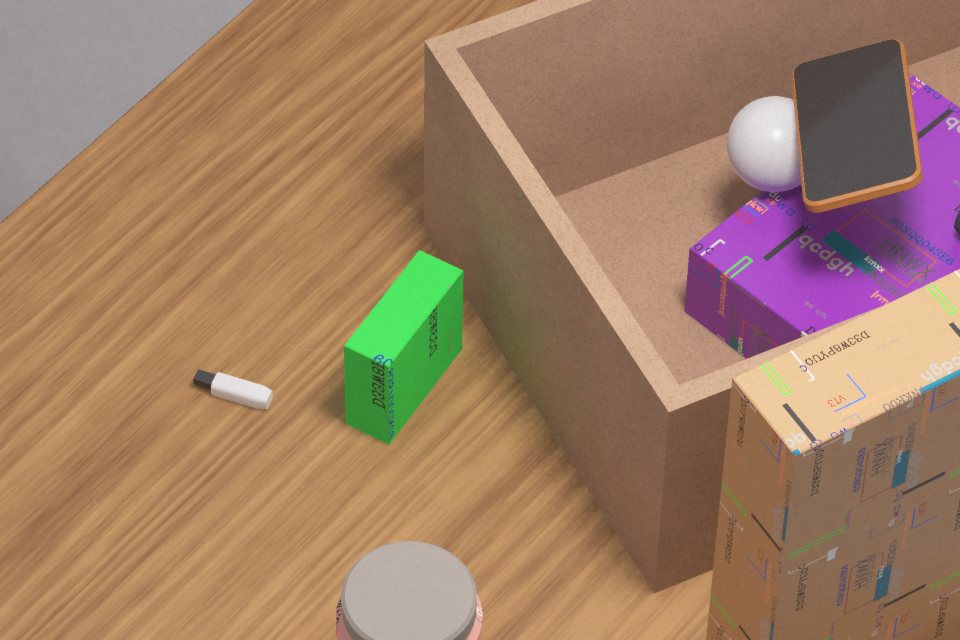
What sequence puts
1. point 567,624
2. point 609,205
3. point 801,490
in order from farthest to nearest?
point 609,205 → point 567,624 → point 801,490

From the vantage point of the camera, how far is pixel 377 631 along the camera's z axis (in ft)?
6.83

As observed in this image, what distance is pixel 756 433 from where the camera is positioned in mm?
2017

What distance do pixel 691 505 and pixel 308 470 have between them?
0.24 m

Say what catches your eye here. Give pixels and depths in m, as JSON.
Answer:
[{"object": "box", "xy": [403, 347], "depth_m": 2.281}, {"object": "plug", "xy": [234, 389], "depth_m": 2.340}]

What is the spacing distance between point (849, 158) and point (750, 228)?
0.327 feet

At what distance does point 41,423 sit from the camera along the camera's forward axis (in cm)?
233.7

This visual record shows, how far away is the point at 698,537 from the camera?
88.33 inches

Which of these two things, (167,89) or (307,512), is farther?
(167,89)

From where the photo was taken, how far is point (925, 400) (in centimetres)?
201.8

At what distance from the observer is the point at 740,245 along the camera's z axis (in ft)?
7.70

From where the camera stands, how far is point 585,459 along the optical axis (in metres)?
2.30

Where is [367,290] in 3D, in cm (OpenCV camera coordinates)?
(-6.8, -1.8, 240.3)

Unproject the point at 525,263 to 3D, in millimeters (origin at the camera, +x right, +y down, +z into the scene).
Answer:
(26, -32, 2272)

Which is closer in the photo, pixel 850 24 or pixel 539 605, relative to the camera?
pixel 539 605

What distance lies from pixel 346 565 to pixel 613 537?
6.08 inches

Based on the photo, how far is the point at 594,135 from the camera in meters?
2.42

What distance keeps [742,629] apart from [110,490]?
1.301 ft
